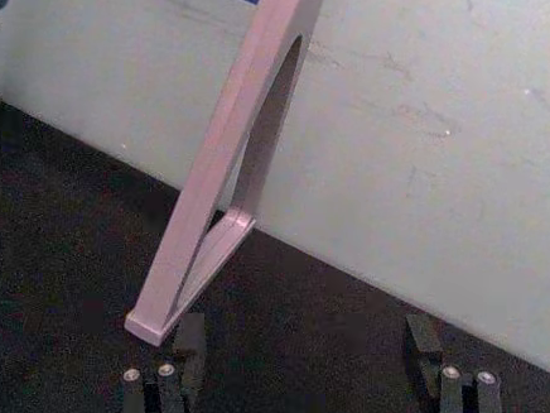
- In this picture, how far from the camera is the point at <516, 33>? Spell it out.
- thirty-four centimetres
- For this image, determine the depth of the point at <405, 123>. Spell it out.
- thirty-nine centimetres
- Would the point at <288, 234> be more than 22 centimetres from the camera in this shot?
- yes
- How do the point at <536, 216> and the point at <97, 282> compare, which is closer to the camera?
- the point at <97, 282>
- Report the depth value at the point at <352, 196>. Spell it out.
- forty-three centimetres
